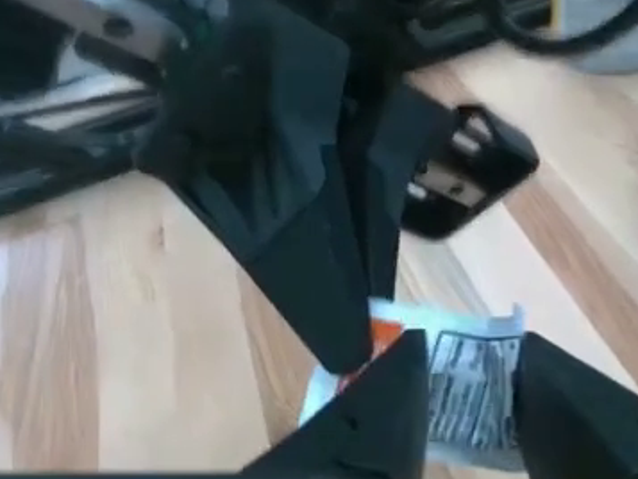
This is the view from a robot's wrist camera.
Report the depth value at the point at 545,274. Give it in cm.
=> 31.6 cm
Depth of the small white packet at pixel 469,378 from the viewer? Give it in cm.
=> 10.1 cm
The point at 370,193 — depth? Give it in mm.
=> 144 mm
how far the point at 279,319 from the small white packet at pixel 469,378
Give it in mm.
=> 255 mm
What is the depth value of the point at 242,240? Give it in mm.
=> 145 mm
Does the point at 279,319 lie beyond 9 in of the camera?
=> Yep
